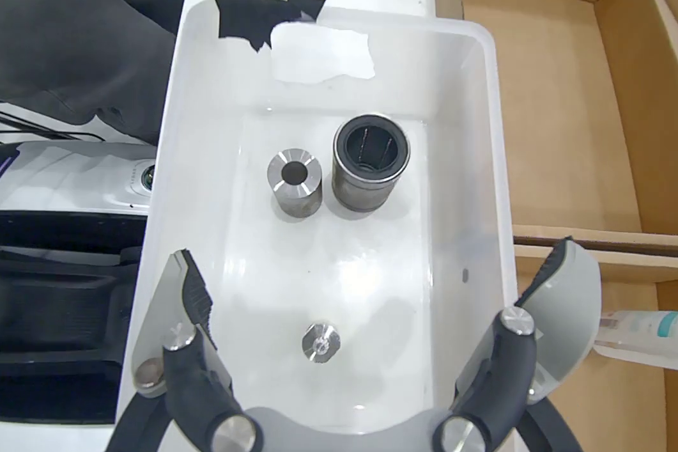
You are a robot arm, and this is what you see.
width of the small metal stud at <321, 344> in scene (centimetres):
2.5
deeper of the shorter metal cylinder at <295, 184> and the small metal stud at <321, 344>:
shorter metal cylinder
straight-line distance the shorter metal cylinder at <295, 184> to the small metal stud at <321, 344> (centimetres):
11.3
